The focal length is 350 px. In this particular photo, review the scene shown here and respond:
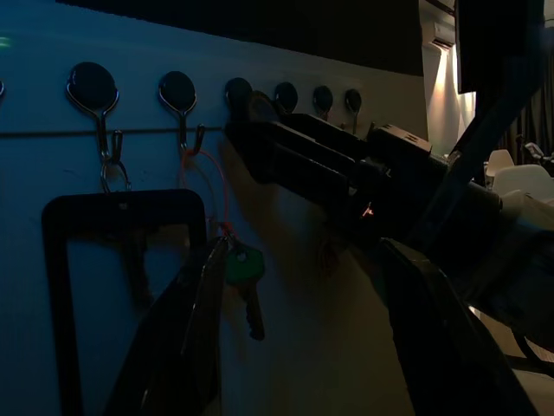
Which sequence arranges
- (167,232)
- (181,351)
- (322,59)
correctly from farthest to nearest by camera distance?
(322,59)
(167,232)
(181,351)

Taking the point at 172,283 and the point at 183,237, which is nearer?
the point at 172,283

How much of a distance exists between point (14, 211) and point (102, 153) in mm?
36

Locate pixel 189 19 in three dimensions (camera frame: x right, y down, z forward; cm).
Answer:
(-4.5, -9.3, 17.4)

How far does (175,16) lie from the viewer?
0.17m

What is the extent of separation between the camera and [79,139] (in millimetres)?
132

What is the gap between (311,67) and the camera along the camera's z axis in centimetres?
24.7

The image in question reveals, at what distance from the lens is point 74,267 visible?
0.417 ft

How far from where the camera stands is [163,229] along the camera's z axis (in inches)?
5.89

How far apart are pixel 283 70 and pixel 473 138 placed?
13.5 centimetres

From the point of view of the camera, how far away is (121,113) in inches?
5.67

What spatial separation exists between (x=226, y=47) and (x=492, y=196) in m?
0.15

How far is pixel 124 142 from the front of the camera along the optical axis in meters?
0.14

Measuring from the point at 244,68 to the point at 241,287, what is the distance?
0.12m

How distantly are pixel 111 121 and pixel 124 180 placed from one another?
2.4cm

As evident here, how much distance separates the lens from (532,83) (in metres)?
0.11

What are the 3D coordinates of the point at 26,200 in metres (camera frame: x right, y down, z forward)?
(-0.087, -0.002, 0.121)

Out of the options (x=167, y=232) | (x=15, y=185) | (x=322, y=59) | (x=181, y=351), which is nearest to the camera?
(x=181, y=351)

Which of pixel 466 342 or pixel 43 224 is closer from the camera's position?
pixel 466 342

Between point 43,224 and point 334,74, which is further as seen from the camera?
point 334,74

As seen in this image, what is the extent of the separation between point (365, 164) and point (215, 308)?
0.294ft

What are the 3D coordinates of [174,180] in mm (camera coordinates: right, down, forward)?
(-48, -12, 162)

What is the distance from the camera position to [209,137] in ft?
0.58
